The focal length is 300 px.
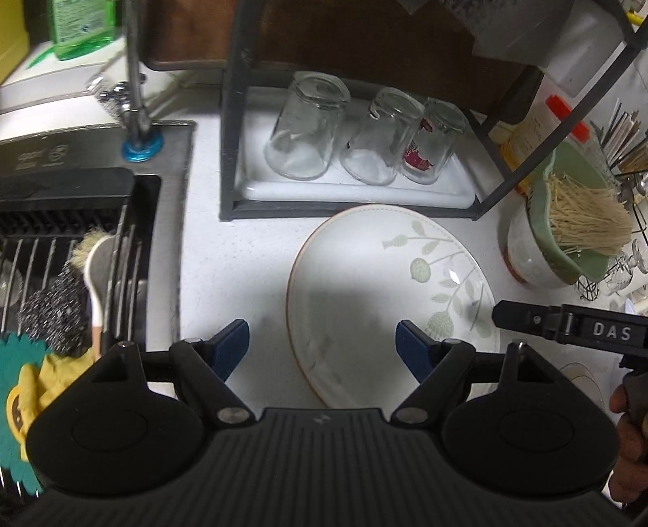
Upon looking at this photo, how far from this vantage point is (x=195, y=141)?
0.26 metres

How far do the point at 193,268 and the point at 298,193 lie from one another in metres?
0.10

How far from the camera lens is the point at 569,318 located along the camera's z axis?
0.422 feet

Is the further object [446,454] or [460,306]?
[460,306]

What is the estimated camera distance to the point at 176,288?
0.651 feet

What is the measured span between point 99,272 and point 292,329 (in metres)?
0.19

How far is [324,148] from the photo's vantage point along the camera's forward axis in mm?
268

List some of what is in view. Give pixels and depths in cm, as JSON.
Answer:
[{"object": "sink", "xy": [81, 243], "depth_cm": 21.5}, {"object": "black rack", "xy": [235, 122], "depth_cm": 15.1}]

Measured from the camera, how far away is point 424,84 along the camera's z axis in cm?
24.8

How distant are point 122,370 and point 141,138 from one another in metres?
0.24

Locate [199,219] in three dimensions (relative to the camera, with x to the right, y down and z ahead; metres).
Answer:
(-0.099, -0.028, 0.228)

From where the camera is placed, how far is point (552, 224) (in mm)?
235

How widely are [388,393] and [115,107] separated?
35.6cm

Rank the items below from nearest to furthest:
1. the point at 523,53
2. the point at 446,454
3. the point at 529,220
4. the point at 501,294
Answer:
the point at 446,454 < the point at 523,53 < the point at 529,220 < the point at 501,294

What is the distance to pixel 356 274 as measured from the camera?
0.25 metres

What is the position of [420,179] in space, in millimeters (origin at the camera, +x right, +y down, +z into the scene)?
(106, -84, 315)

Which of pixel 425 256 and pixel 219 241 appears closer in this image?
pixel 219 241

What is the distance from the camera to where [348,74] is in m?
0.23
